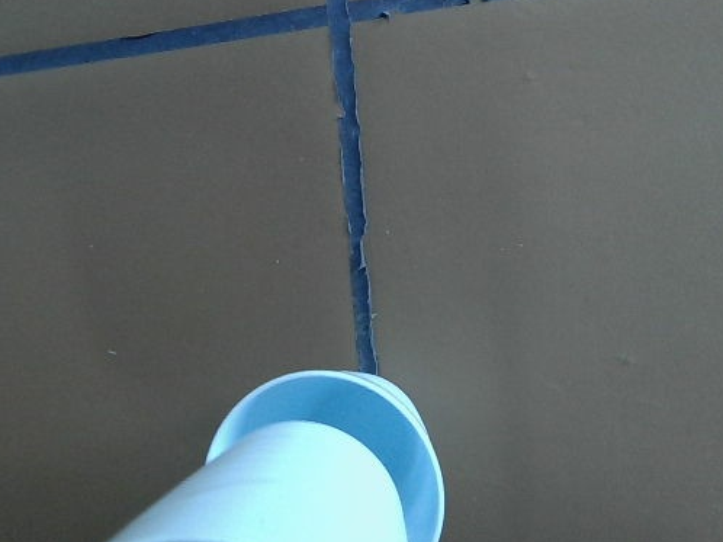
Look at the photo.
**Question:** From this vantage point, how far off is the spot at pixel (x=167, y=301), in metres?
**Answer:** Somewhere near 0.314 m.

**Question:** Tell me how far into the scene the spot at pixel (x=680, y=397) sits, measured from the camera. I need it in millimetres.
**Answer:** The camera is 283 mm from the spot at pixel (x=680, y=397).

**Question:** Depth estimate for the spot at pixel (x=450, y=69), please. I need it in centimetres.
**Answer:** About 29.9 cm from the camera.

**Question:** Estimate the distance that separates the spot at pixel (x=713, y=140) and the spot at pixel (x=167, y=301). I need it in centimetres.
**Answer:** The distance is about 25.1 cm.

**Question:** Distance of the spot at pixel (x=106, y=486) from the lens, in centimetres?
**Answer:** It's 31.6 cm away.

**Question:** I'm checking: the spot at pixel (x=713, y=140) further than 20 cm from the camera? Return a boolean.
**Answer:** true

